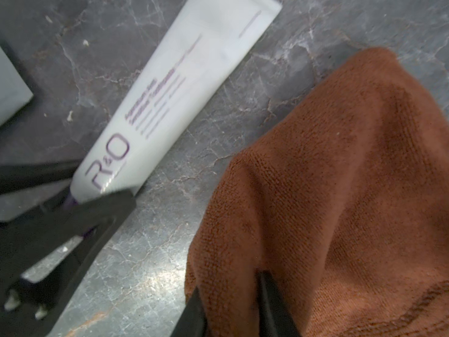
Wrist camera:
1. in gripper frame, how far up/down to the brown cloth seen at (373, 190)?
up by 3.3 centimeters
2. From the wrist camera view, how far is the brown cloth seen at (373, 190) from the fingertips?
9.0 centimeters
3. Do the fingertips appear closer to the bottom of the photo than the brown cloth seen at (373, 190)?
yes
